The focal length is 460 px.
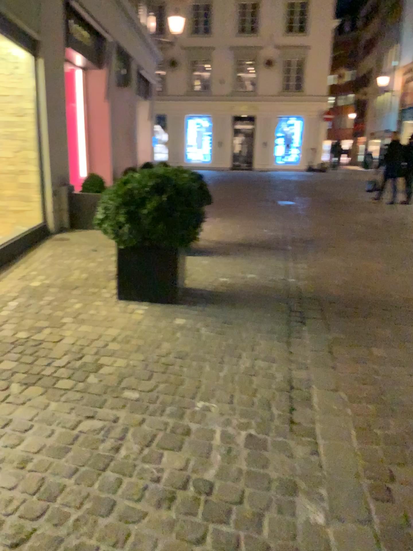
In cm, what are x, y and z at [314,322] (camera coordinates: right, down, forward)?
(80, 39, 337)

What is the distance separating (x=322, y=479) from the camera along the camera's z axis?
1.80 m

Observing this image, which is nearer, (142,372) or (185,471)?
(185,471)

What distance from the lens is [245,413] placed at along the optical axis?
2215 millimetres

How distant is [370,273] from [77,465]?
3594 mm

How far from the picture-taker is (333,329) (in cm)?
326

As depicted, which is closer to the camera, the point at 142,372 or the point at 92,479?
the point at 92,479

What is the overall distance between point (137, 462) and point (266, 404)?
0.76 metres

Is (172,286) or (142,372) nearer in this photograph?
(142,372)

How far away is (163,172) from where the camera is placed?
3.59 meters

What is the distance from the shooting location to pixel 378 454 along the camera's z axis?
197 centimetres

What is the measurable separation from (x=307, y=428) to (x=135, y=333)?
4.39 feet

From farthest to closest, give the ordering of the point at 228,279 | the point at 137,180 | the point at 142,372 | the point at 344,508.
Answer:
the point at 228,279 → the point at 137,180 → the point at 142,372 → the point at 344,508

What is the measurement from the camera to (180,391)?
93.3 inches

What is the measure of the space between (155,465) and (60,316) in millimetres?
1713

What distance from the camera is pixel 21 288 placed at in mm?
3818

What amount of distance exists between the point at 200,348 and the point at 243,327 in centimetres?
49

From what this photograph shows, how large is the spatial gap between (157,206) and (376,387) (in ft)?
6.10

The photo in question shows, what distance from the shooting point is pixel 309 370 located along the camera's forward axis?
105 inches

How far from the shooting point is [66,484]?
5.50 feet

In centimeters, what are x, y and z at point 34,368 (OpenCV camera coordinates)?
(-93, 54, 250)

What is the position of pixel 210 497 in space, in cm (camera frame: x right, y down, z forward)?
(2, 83, 167)

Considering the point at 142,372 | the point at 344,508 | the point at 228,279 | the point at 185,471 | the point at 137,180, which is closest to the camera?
the point at 344,508
